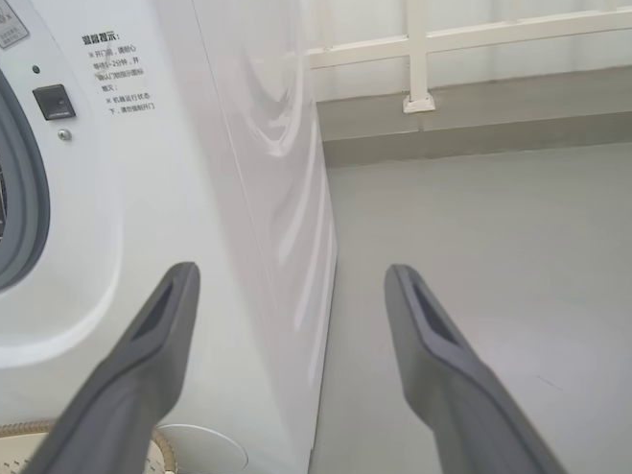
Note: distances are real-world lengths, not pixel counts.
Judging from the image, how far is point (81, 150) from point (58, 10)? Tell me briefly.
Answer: Between point (81, 150) and point (58, 10), the distance is 0.096 m.
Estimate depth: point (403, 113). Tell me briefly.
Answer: The range from the camera to point (403, 113) is 1.064 m.
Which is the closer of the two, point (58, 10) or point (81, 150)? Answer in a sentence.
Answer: From the camera's viewpoint, the closer of point (58, 10) and point (81, 150) is point (58, 10).
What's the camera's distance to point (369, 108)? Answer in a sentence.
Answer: In this image, the depth of point (369, 108) is roughly 1.098 m.
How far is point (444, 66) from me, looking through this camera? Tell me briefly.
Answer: The camera sees point (444, 66) at a depth of 1.123 m.
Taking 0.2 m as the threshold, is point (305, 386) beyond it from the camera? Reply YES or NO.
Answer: YES
